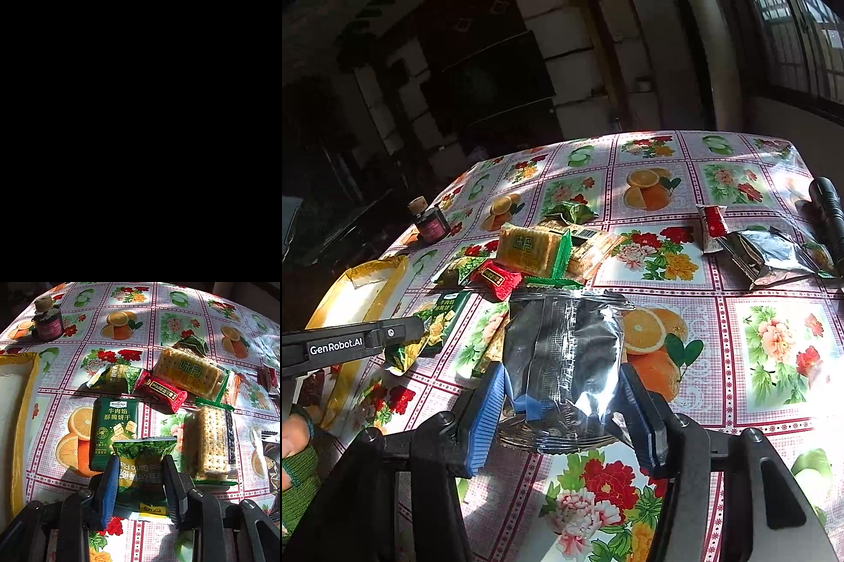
[request] Going by depth from the camera, is the spot at pixel 149,315 the nearer one relative to the green garlic-pea packet at 143,473?
1. No 2. Yes
[reply] 1
[request] Depth to the cork at 43,304, please.
1. 0.214 m 2. 0.653 m 3. 1.139 m 4. 0.374 m
[reply] 1
[request] Identify whichever of the dark green biscuit pack at 114,430 and the spot at pixel 275,409 lies farther from the camera.
1. the spot at pixel 275,409 2. the dark green biscuit pack at 114,430
[reply] 1
[request] What's nearer the camera in this picture, the spot at pixel 190,286 or the spot at pixel 126,328?
1. the spot at pixel 126,328 2. the spot at pixel 190,286
[reply] 1
[request] What's the range from the camera to the spot at pixel 51,347?
1. 0.517 m 2. 0.273 m
[reply] 2
[request] Camera-wise, the spot at pixel 133,449 or the spot at pixel 149,311, which is closer?
1. the spot at pixel 133,449 2. the spot at pixel 149,311
[reply] 1
[request] Based on this photo, what's the distance between the dark green biscuit pack at 114,430 and the cork at 43,304?
1. 0.256 m 2. 0.153 m
[reply] 1
